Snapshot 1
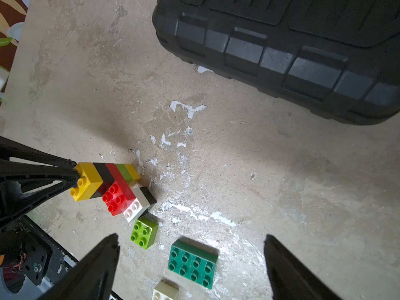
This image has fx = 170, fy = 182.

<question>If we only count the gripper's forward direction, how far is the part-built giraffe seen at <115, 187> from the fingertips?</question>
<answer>11.9 centimeters in the pointing direction.</answer>
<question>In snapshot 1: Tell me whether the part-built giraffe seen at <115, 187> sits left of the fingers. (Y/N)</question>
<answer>Y</answer>
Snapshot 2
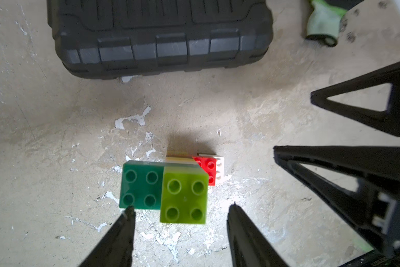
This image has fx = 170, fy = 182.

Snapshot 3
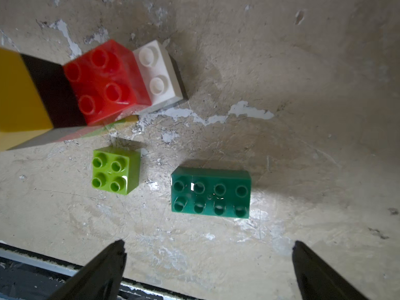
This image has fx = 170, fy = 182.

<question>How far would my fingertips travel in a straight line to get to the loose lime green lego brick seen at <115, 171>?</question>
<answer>9.2 centimeters.</answer>
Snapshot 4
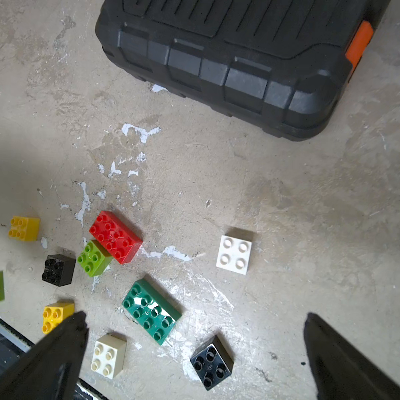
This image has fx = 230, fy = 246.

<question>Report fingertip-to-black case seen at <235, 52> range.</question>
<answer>Around 20.4 centimeters to the black case seen at <235, 52>.</answer>
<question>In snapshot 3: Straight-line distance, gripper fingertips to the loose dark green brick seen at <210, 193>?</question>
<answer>Estimated at 4.7 centimeters.</answer>
